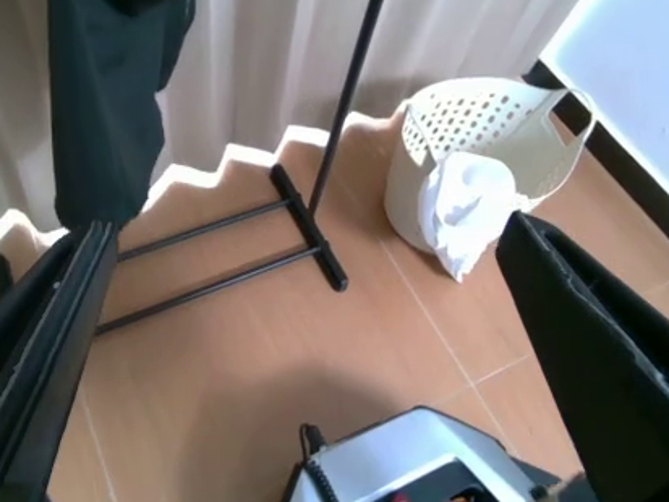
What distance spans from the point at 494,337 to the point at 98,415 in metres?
0.966

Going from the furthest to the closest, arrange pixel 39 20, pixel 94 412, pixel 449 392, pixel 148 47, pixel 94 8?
pixel 449 392 > pixel 94 412 > pixel 39 20 > pixel 148 47 > pixel 94 8

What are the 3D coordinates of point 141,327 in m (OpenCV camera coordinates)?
(-0.451, 0.180, 1.192)

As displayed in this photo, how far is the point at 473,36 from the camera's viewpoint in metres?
1.546

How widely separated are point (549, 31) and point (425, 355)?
1119 millimetres

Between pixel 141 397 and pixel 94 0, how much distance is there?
86.2 centimetres

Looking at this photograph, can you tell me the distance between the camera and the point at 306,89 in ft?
4.682

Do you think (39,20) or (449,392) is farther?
(449,392)

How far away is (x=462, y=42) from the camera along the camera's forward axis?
1.540 meters

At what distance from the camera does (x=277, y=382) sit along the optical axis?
1.200m

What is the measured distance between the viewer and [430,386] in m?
1.280

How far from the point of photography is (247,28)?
112.9 centimetres

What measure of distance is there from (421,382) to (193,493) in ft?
1.884

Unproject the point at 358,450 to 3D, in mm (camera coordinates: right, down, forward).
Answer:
(40, 345, 919)

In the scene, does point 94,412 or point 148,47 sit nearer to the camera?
point 148,47

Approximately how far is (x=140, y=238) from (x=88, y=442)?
1.659 feet

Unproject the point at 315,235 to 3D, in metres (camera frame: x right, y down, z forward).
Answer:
(-0.053, -0.041, 1.385)

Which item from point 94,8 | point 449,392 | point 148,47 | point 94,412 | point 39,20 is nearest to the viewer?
point 94,8

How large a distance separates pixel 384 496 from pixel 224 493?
1.196 feet

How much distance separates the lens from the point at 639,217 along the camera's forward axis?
171.2 cm

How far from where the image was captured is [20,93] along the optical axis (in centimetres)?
90.0

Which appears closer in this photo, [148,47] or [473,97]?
[148,47]

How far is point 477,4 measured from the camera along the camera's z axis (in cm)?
142.3
